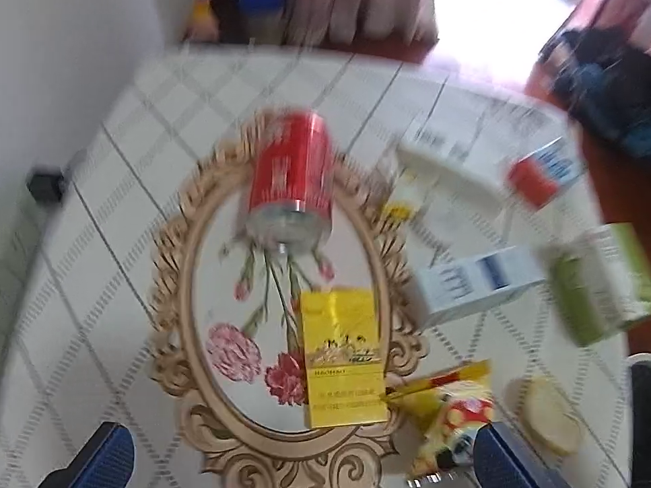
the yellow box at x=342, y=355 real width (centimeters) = 6
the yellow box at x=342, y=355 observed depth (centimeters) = 28
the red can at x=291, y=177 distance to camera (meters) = 0.28
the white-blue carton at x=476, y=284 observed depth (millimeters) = 287
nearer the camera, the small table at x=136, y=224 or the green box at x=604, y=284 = green box
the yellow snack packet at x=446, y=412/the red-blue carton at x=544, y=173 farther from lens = red-blue carton
